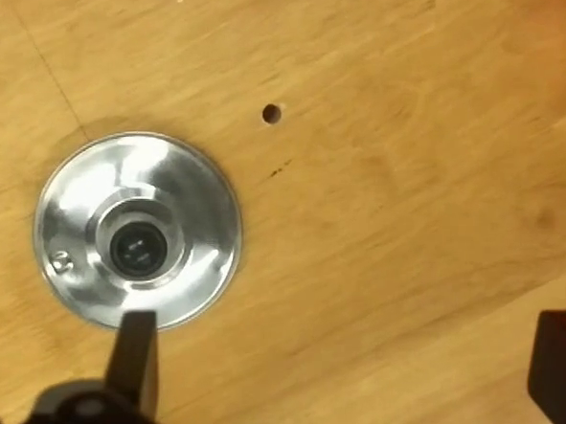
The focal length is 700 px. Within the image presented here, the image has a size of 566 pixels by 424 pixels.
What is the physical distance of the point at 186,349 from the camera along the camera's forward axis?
0.339m

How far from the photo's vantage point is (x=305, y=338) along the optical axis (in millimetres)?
351

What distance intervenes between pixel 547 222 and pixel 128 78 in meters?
0.216

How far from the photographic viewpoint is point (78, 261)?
31.0 cm

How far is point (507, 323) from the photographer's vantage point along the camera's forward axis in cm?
37.1

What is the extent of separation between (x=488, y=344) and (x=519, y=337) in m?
0.017

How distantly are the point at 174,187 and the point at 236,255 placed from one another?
43 millimetres

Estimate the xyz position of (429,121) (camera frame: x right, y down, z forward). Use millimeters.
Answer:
(68, -42, 340)

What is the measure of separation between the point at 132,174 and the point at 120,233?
28 millimetres

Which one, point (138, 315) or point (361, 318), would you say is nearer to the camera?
point (138, 315)

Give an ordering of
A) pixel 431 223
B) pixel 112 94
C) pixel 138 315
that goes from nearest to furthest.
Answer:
pixel 138 315 → pixel 112 94 → pixel 431 223

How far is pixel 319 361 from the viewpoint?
0.355m

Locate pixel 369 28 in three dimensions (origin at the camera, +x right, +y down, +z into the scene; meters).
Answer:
(0.038, -0.082, 0.325)

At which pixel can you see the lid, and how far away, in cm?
[204,225], 31.7 cm

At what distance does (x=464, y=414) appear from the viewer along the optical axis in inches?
14.90

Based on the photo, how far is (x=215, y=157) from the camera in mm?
323

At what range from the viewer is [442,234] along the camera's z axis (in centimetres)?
35.4

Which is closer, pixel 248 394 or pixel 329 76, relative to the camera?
pixel 329 76
